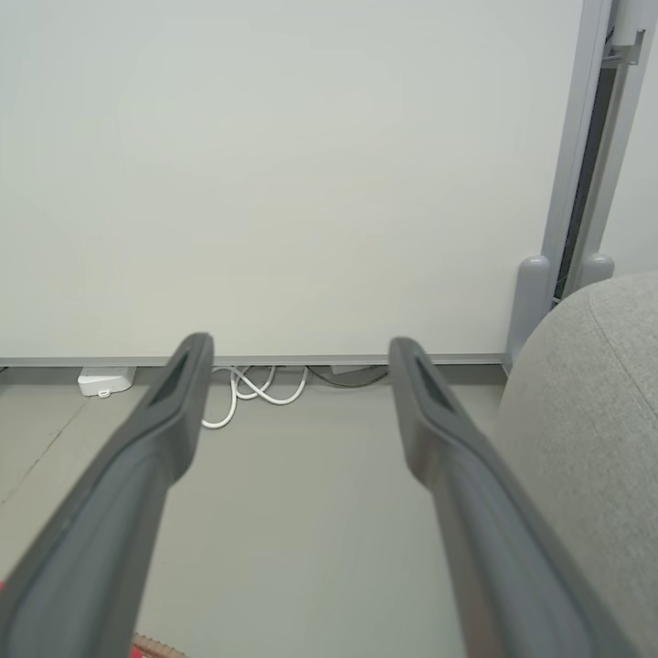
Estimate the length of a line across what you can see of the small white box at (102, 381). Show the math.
Real size ≈ 9.8 cm
Opposite edges: (78, 382), (132, 381)
Size in the image = √((132 - 78)² + (382 - 381)²) = 54 px
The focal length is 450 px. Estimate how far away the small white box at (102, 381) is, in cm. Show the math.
Depth = focal length × real size / size in the image = 450 × 9.8 / 54 = 81.7 cm
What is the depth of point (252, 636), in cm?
47.0
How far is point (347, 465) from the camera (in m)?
0.650
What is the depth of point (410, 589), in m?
0.494
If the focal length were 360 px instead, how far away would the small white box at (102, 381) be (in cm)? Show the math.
Depth = focal length × real size / size in the image = 360 × 9.8 / 54 = 65.3 cm
